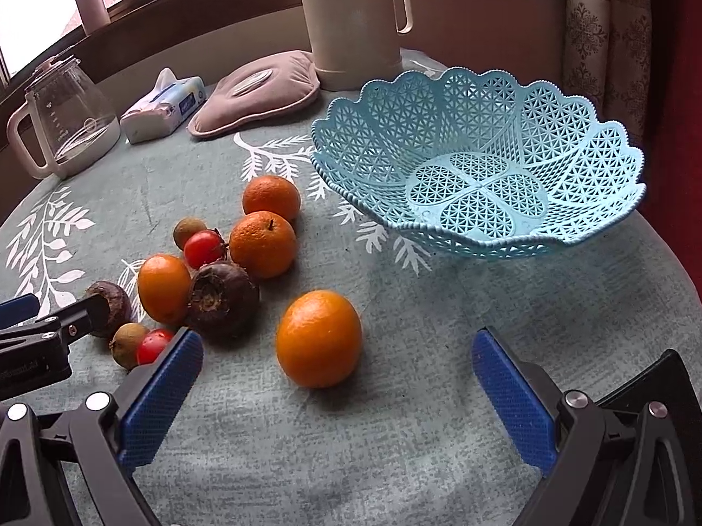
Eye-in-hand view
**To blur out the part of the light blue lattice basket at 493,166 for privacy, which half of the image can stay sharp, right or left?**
Left.

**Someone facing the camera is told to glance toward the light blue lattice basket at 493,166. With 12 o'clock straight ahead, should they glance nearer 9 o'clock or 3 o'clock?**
9 o'clock.

